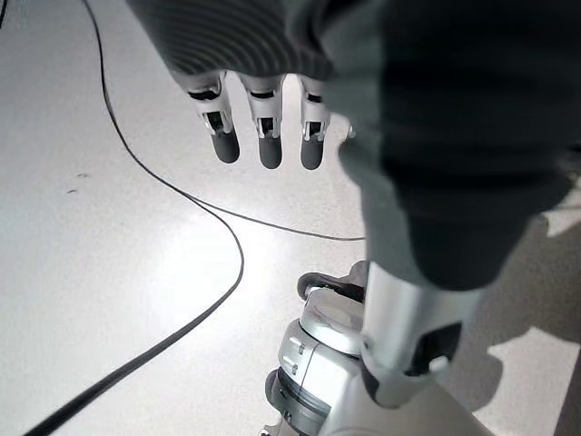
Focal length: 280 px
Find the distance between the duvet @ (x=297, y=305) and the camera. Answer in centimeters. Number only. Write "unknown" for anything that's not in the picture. unknown
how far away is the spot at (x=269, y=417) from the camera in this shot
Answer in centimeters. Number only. 58.3
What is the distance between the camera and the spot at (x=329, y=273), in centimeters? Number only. 56.4
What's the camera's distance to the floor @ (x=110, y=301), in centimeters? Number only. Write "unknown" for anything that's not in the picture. 65.4
